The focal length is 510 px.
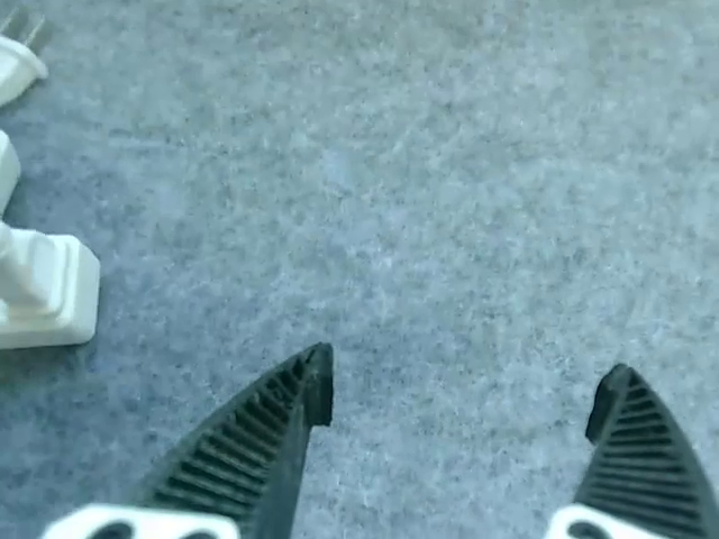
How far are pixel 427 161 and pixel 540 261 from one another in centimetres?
5.4

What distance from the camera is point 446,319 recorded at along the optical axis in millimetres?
167

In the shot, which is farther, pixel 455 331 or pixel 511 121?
pixel 511 121

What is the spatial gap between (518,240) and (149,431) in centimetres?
13.3

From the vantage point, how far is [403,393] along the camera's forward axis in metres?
0.159

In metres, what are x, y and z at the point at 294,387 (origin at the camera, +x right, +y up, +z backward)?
(-0.017, -0.025, -0.109)

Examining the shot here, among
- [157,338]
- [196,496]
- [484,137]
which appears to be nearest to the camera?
[196,496]

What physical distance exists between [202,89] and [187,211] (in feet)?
0.163

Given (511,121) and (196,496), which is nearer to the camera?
(196,496)

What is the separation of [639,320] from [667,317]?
10mm

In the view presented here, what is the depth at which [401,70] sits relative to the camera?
198 millimetres

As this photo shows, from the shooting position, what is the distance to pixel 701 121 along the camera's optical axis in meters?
0.201

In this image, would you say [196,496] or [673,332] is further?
[673,332]

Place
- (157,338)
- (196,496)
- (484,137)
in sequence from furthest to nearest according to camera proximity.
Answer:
(484,137), (157,338), (196,496)

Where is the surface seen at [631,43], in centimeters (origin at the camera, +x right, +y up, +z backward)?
(10.8, 9.4, -21.1)

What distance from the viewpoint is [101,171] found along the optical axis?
0.176m

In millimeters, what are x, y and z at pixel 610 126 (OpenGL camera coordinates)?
(92, 56, -197)

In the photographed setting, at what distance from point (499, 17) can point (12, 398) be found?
22.2 cm

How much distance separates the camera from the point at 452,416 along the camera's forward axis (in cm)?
15.8

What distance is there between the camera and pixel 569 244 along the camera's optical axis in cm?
17.9

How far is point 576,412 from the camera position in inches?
6.36

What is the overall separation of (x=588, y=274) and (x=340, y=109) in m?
0.107

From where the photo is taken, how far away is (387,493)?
15.0 cm
